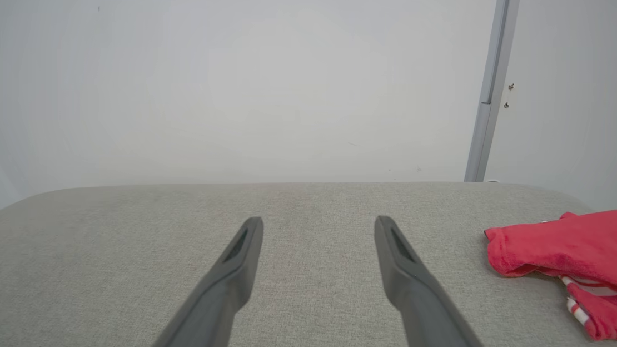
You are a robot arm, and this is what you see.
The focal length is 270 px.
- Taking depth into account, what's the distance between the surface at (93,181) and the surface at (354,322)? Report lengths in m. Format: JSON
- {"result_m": 0.811}
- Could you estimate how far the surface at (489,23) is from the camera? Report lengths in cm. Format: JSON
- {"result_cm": 50.7}
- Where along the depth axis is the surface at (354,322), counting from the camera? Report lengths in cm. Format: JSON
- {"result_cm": 23.2}
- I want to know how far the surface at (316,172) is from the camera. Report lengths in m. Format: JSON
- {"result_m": 0.671}
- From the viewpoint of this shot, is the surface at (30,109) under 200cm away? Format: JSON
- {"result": true}
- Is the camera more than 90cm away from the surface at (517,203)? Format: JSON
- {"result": false}
